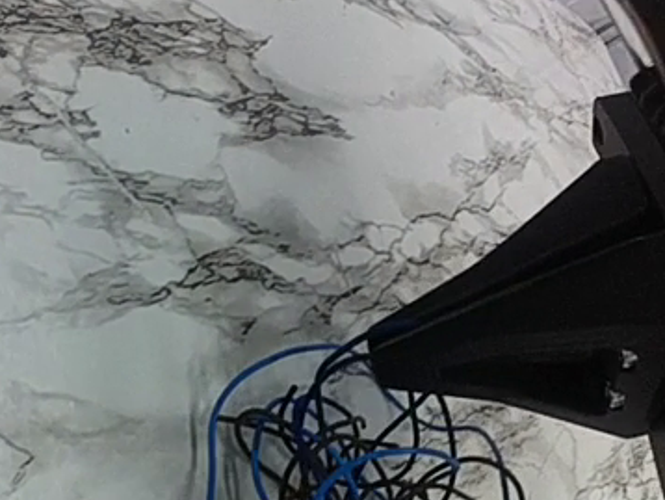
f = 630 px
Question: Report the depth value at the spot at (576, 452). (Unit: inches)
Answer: 12.4 inches

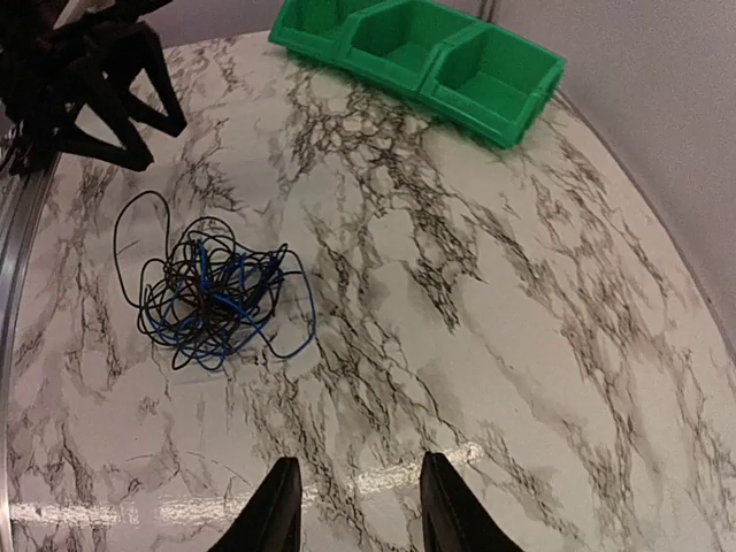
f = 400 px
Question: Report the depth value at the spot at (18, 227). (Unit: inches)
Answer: 12.9 inches

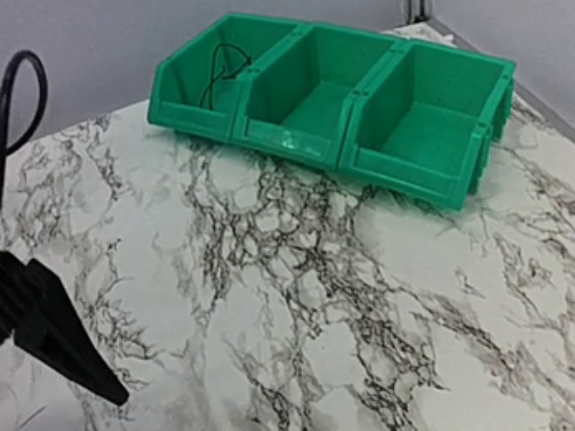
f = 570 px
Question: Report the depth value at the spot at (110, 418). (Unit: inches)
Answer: 15.7 inches

